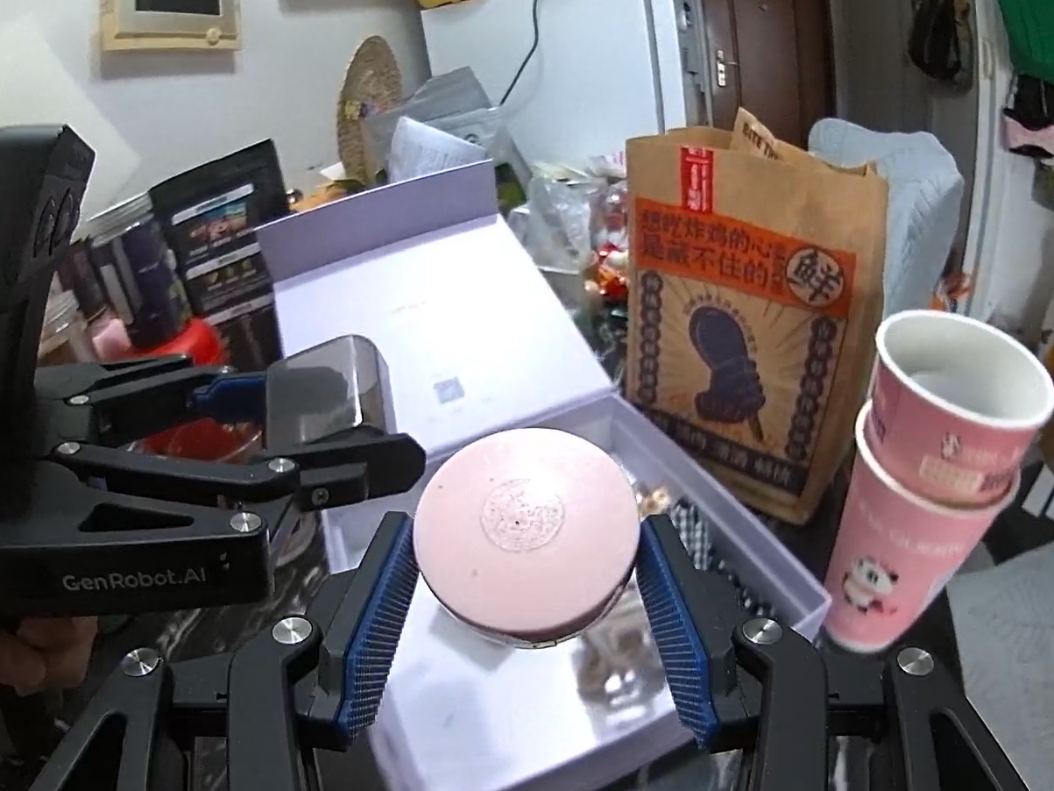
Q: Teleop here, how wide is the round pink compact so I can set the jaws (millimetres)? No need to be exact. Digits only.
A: 49
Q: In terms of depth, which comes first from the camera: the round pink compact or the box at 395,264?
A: round pink compact
